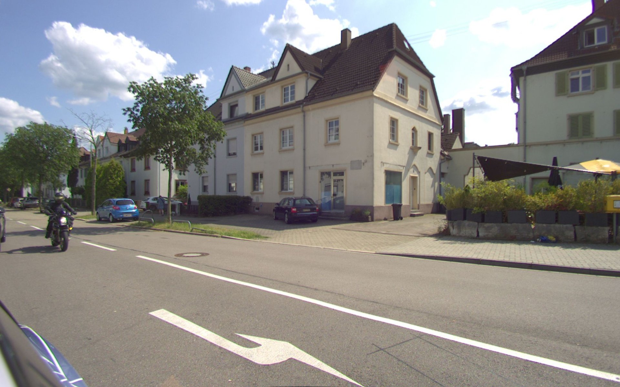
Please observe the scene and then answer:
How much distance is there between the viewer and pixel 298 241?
37.9 ft

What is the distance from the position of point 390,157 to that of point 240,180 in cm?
1257

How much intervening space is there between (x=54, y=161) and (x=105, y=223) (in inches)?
1083

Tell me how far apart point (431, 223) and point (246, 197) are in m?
14.1

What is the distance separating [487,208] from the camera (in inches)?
441

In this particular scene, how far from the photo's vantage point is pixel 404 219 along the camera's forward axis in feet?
64.7

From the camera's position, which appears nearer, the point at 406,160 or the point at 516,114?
the point at 406,160

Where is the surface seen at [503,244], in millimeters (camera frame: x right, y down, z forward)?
(5954, 1529, 9650)

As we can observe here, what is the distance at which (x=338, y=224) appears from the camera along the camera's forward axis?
55.8ft

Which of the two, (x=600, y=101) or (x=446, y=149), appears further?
(x=446, y=149)

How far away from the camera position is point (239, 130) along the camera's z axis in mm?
26366

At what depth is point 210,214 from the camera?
75.6 feet

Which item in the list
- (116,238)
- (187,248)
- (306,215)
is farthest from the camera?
(306,215)

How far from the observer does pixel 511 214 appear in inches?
422

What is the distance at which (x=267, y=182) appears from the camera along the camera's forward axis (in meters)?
24.0

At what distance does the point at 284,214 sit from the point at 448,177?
16188mm

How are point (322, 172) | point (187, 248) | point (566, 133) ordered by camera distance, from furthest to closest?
1. point (566, 133)
2. point (322, 172)
3. point (187, 248)

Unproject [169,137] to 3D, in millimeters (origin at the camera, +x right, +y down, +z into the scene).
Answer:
(-6402, -2520, 15203)

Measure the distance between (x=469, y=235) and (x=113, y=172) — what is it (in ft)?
119

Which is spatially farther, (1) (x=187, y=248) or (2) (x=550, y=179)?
(2) (x=550, y=179)

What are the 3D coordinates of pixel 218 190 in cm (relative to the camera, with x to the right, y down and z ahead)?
(-765, -21, 2848)

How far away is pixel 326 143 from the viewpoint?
20.3 m

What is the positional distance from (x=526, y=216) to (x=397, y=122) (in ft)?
36.4
